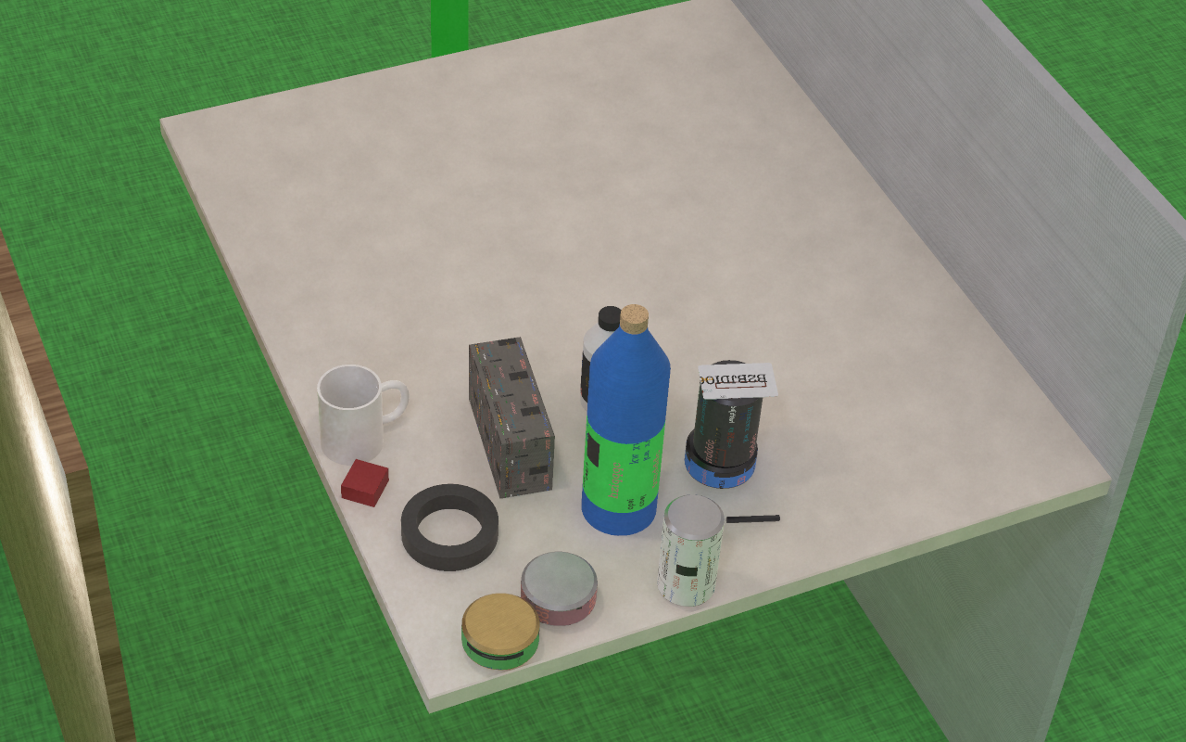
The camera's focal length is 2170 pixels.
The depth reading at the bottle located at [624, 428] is 2.37 m.
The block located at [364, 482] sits 2.51 m from the camera.
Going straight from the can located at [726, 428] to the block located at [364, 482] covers 0.42 m.
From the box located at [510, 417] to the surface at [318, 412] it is 0.27 m.
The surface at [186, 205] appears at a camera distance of 3.98 m.
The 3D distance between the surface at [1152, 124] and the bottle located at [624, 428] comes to 2.26 m.
